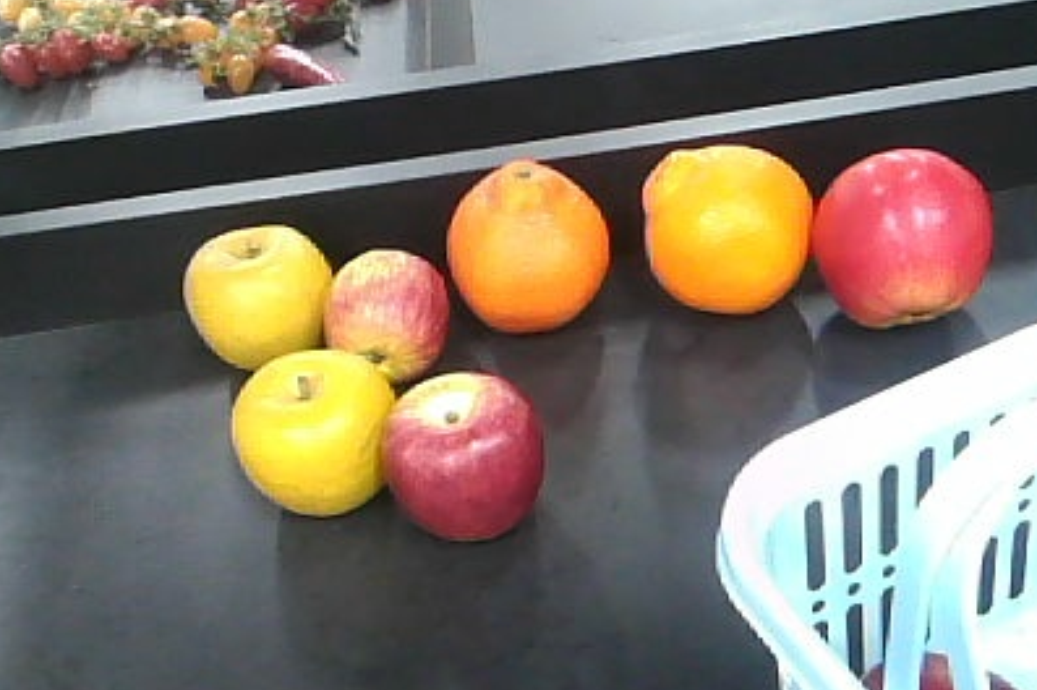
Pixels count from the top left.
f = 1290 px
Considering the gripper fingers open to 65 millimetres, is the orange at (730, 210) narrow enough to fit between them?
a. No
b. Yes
a

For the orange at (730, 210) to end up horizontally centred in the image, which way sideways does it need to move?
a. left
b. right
a

